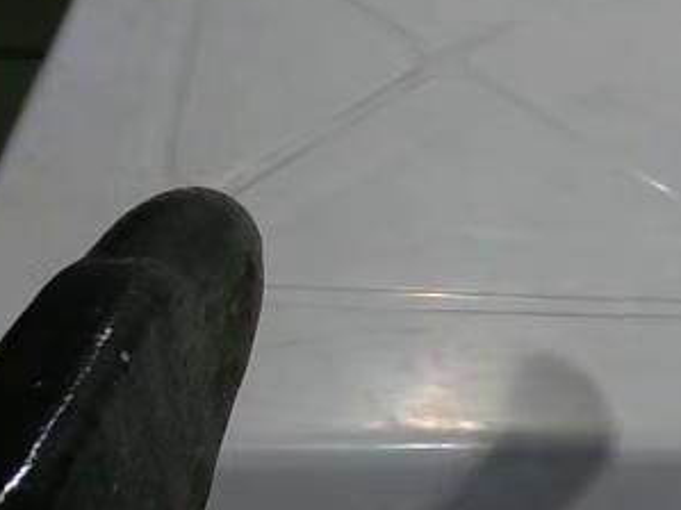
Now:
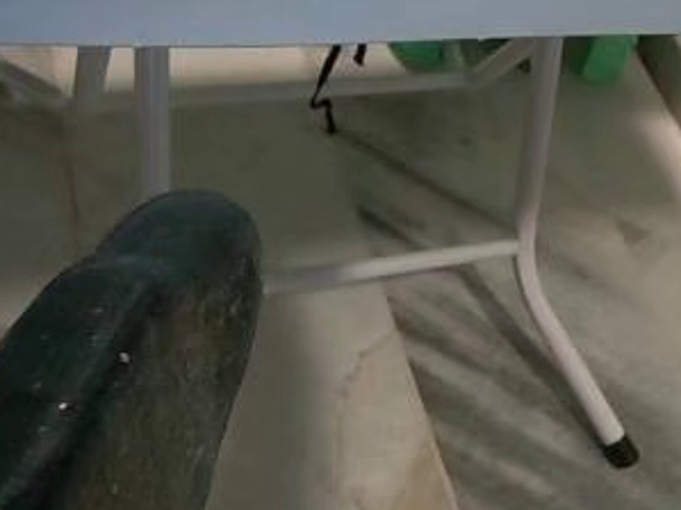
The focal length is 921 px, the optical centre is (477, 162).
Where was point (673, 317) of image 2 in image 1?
out of view
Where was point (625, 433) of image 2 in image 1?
out of view
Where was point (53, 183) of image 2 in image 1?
hidden
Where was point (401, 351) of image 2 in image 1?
out of view
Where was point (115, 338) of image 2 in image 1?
on the gripper
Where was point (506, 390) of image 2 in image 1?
out of view
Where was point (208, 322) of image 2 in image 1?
on the gripper
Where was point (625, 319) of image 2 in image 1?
out of view
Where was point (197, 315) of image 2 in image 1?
on the gripper
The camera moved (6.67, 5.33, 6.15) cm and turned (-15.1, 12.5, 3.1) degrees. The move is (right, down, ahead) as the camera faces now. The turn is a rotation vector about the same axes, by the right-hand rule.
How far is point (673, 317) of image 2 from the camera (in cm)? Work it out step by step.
Same point in image 1: out of view, so can't triangulate
Depth ≈ 104.9 cm
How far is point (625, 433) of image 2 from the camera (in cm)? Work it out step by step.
Same point in image 1: out of view, so can't triangulate
Depth ≈ 90.7 cm
